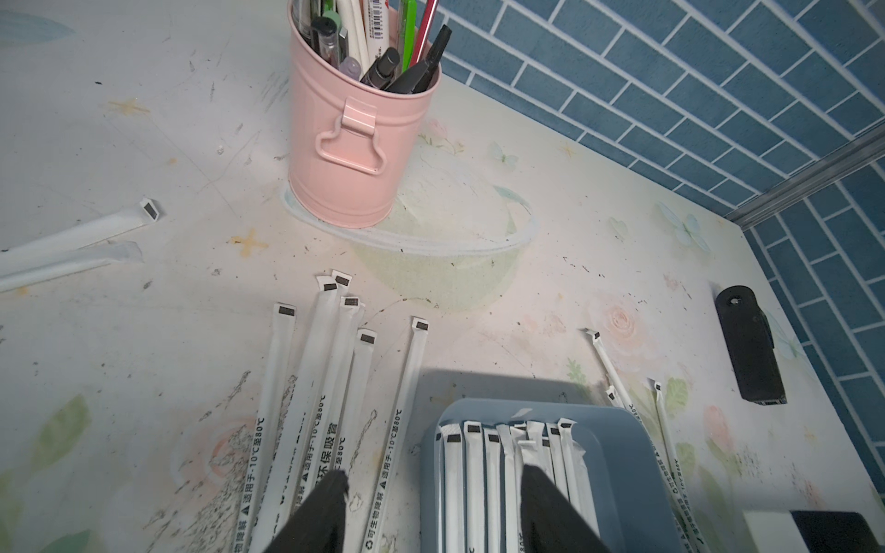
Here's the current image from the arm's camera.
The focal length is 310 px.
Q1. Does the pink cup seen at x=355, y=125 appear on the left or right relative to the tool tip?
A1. Hmm, left.

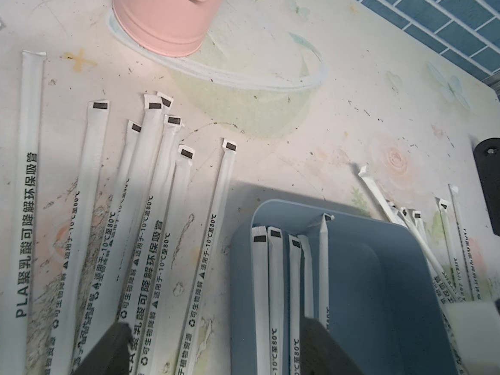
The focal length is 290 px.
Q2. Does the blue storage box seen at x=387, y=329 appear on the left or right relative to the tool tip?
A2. Hmm, right.

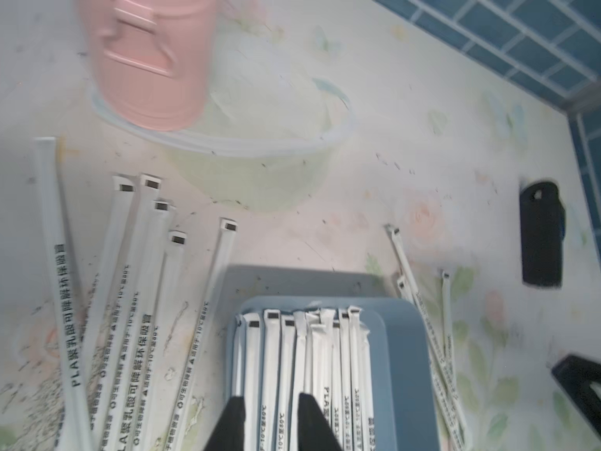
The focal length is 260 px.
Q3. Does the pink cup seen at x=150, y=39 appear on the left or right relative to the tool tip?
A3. Hmm, left.

